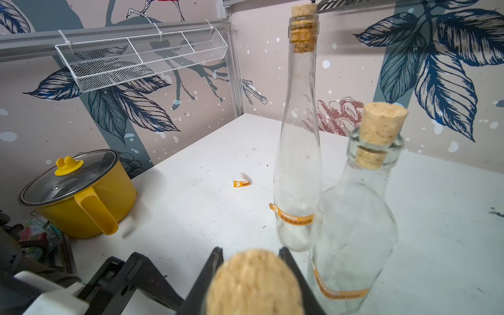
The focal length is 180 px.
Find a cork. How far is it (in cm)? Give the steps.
Position in the image: (303, 27)
Endpoints: (289, 28), (318, 28)
Size in the image = 318 - 289 = 29 px
Physical size ≈ 2.7 cm
Depth = focal length × physical size / size in the image = 180 × 2.7 / 29 = 16.8 cm
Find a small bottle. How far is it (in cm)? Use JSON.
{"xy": [354, 236], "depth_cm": 13.4}
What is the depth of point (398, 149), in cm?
10.9
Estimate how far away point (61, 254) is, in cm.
36.8
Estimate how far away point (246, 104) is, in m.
0.872
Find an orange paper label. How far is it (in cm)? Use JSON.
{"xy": [294, 220], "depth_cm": 26.8}
